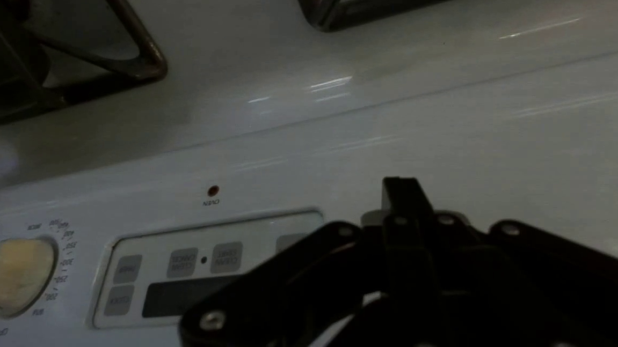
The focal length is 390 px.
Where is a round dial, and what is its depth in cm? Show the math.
Position in the image: (20, 261)
Edge pixels: (20, 238), (20, 312)
Apparent size = 312 − 238 = 74 px
Actual size ≈ 4.6 cm
Depth = focal length × actual size / apparent size = 390 × 4.6 / 74 = 24.2 cm
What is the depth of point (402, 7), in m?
0.301
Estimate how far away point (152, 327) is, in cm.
21.0
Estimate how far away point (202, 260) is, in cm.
22.1
